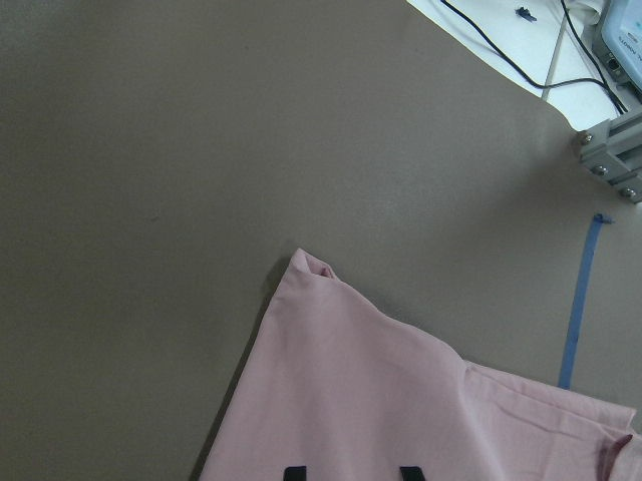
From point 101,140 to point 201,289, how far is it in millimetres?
86

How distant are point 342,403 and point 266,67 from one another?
7.60 inches

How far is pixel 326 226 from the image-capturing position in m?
0.26

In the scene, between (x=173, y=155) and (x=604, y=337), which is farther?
(x=604, y=337)

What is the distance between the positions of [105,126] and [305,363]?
153 millimetres

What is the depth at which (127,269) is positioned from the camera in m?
0.22

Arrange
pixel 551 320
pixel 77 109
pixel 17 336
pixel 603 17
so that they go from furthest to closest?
pixel 603 17 > pixel 551 320 > pixel 77 109 > pixel 17 336

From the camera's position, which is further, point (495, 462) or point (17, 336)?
point (495, 462)

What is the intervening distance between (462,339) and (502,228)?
0.278ft

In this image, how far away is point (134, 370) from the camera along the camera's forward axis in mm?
206

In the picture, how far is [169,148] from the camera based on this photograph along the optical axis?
0.24 metres

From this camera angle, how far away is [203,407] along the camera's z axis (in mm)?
214

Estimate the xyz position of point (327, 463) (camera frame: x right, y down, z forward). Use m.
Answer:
(0.003, 0.108, 0.229)

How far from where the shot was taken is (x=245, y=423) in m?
0.22

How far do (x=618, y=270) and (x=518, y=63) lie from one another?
28.9 cm

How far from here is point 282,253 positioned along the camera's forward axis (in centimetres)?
24.8

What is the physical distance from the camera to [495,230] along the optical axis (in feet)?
1.03

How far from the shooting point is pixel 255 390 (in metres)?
0.22

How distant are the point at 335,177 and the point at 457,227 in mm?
89

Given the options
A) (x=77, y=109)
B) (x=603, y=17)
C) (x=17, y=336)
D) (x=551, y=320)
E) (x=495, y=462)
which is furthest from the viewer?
(x=603, y=17)

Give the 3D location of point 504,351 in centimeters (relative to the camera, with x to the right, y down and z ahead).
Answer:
(11.3, 6.7, 29.0)

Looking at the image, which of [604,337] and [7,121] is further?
[604,337]

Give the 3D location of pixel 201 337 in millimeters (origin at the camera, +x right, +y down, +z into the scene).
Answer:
(-57, 45, 221)
